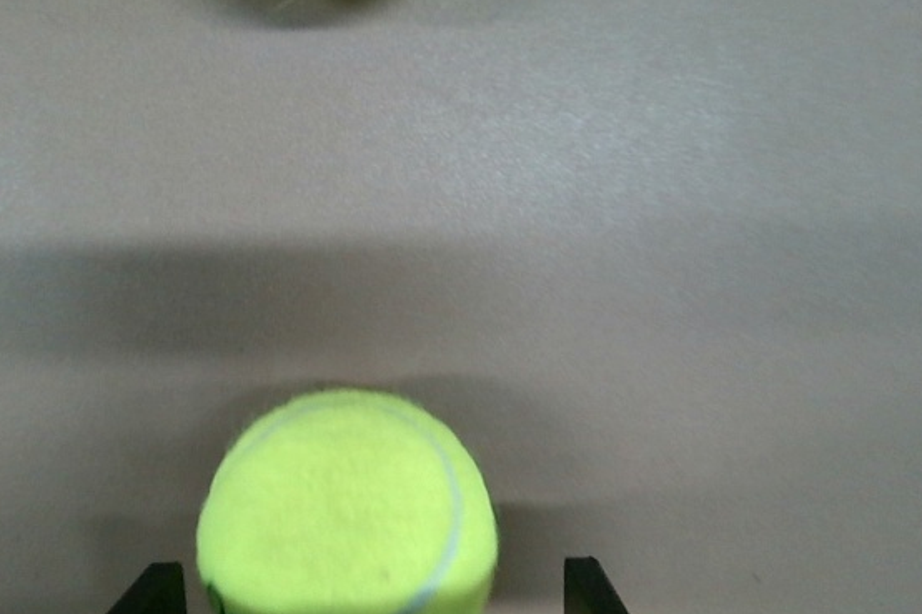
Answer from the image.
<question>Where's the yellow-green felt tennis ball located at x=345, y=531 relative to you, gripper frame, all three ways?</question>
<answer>0.3 centimeters left, 2.9 centimeters up, 4.1 centimeters back</answer>
